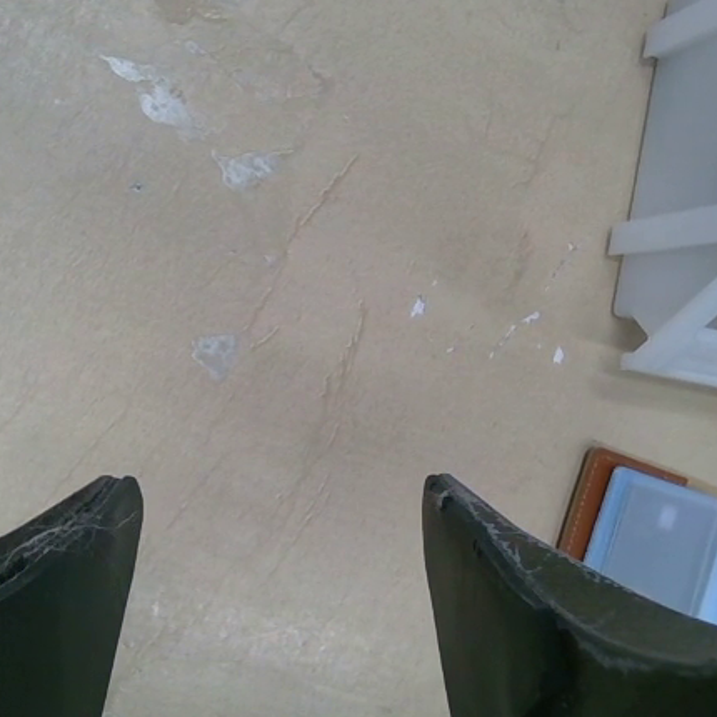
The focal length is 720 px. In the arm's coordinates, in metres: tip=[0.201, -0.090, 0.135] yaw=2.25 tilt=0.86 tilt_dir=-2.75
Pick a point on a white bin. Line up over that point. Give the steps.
White bin: pixel (714, 292)
Spot straight below the gripper: (188, 432)
Error right in the image ≈ 0.176 m
Error up in the image ≈ 0.052 m
Image right, in the arm's axes = (cos(yaw), sin(yaw)) = (cos(2.25), sin(2.25)) = (-0.628, 0.778)
Image up, in the arm's axes = (-sin(yaw), cos(yaw)) = (-0.778, -0.628)
Move = error right × image right + error up × image up = 0.176 × (-0.628, 0.778) + 0.052 × (-0.778, -0.628) = (-0.151, 0.104) m
Target = tip + move = (0.201, -0.090) + (-0.151, 0.104) = (0.050, 0.014) m
Distance to move = √((-0.151)² + 0.104²) = 0.183 m
Lined up already (within 0.02 m)? 0.183 ≥ 0.02, so no
